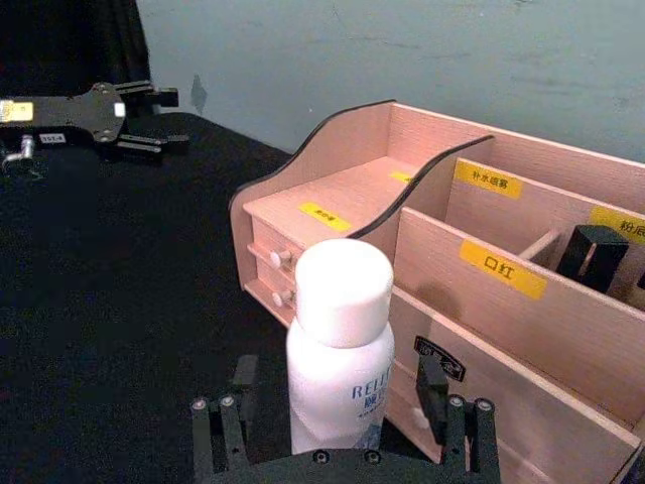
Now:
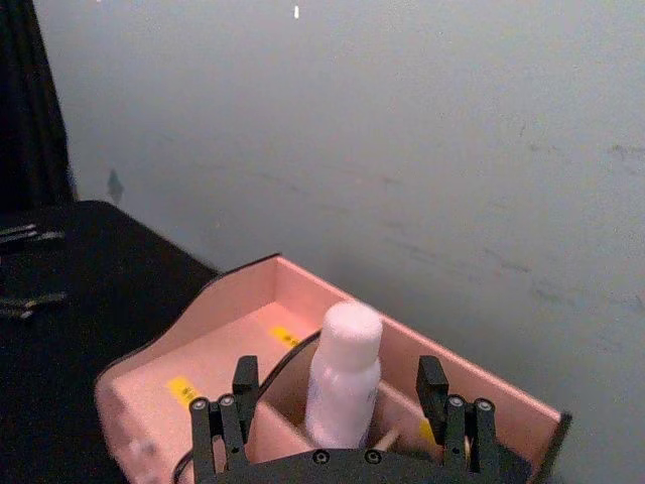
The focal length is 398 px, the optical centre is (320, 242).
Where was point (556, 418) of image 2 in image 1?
out of view
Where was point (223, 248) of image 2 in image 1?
hidden
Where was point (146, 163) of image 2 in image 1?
[231, 59]
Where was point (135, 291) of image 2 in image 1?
[232, 176]
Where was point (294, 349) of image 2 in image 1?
[435, 159]
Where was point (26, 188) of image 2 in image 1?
hidden
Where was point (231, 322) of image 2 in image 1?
[346, 169]
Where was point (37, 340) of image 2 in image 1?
[152, 210]
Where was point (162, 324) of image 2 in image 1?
hidden
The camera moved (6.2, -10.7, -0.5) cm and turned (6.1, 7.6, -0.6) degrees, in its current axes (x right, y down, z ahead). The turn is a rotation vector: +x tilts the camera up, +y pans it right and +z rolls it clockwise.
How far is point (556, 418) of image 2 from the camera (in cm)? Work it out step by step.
In image 1: out of view, so can't triangulate
Depth by eye ≈ 24.6 cm
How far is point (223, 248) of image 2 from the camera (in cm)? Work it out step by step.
In image 1: hidden, so can't triangulate
Depth by eye ≈ 60.9 cm
